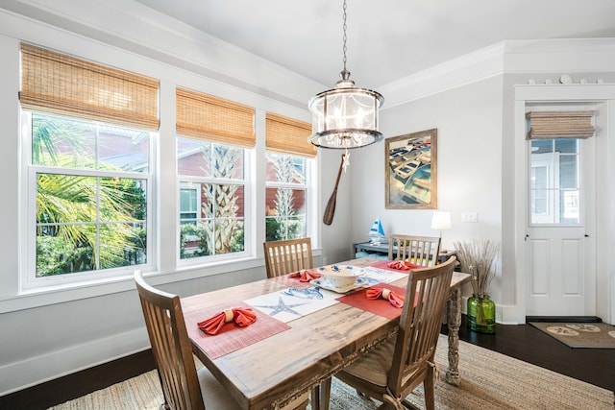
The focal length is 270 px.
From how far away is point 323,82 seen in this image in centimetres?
358

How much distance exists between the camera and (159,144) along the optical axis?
8.04 feet

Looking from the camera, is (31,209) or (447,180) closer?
(31,209)

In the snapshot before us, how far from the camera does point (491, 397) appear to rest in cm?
174

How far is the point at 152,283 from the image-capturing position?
7.84 ft

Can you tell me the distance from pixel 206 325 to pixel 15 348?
5.65ft

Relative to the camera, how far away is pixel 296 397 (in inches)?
37.9

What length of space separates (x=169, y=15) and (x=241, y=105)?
955 mm

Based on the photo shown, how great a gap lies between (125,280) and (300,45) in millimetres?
2687

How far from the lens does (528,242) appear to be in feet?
9.91

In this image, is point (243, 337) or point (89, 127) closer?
point (243, 337)

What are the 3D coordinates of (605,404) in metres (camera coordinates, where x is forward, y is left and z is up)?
(1.67, -1.81, -1.21)

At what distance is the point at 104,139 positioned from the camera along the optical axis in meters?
2.27

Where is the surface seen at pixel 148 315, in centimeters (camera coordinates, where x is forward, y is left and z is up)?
(100, 58, -40)

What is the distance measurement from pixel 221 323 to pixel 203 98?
2282mm

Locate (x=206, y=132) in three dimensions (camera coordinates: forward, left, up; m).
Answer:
(2.71, 1.00, 0.71)

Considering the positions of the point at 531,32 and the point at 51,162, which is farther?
the point at 531,32

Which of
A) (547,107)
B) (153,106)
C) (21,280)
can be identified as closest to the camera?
(21,280)

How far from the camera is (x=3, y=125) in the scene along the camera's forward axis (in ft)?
5.90

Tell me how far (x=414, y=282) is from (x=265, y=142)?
2549 mm

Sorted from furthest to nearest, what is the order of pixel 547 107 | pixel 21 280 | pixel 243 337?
1. pixel 547 107
2. pixel 21 280
3. pixel 243 337

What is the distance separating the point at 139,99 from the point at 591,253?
4.70 meters

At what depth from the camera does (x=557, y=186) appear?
3.01 m
